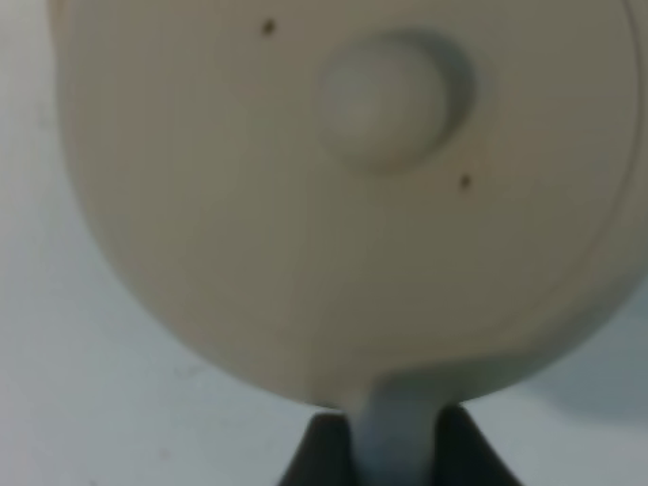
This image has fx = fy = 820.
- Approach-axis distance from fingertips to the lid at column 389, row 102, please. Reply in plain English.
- To be level with the lid at column 389, row 102, the gripper must still advance 0.8 in.
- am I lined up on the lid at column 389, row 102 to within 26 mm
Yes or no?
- no
